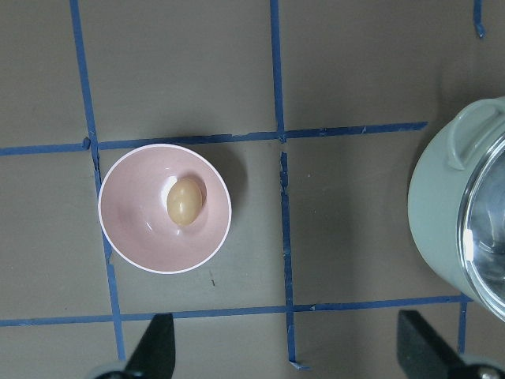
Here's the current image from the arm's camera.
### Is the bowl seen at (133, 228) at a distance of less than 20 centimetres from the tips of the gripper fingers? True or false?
False

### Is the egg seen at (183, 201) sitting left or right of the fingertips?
In the photo, the egg seen at (183, 201) is found to the left of the gripper.

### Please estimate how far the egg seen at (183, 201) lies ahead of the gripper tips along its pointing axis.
The along-axis distance from the fingertips to the egg seen at (183, 201) works out to 280 millimetres.

